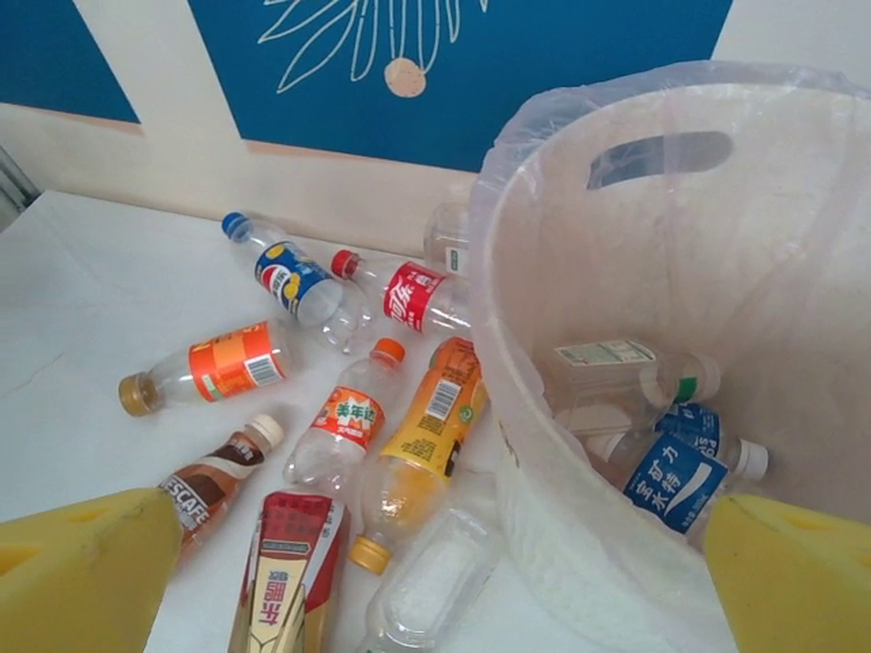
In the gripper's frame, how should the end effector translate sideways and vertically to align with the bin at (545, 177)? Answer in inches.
The alignment correction needed for the bin at (545, 177) in the gripper frame is 2.0 in right and 0.8 in up.
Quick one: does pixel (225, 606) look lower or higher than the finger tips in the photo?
Pixel (225, 606) is lower in the photo.
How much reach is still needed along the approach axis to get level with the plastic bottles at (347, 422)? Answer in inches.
I'd say 11.4 in.
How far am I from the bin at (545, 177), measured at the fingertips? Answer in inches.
Looks like 8.0 in.
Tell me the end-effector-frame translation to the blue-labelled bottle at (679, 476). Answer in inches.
Shift 6.4 in right, 7.0 in down and 8.1 in forward.
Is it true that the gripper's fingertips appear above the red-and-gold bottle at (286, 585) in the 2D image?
Yes.
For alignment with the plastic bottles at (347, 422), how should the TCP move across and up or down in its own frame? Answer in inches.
Aligning the claw with the plastic bottles at (347, 422) in the gripper's own frame takes 2.9 in left and 7.8 in down.
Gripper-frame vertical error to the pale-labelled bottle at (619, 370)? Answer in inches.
Move the gripper 4.9 in down.
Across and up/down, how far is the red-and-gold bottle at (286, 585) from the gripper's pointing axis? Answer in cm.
In the gripper frame, pointing the fingers straight at the red-and-gold bottle at (286, 585) calls for a shift of 10.4 cm left and 25.1 cm down.
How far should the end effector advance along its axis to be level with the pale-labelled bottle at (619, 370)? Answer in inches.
9.9 in.
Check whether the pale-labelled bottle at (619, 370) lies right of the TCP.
Yes.
